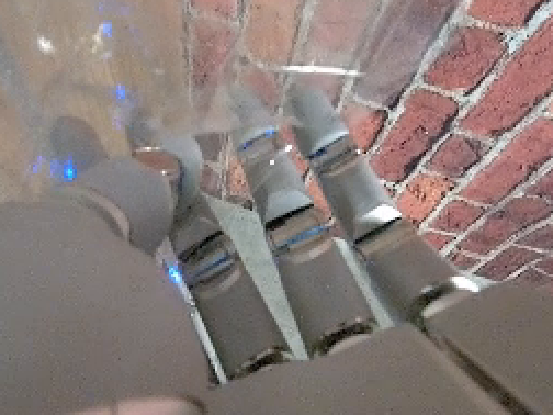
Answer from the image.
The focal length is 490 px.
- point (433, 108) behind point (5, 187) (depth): 372 mm
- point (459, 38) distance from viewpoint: 534 mm
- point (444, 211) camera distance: 821 mm
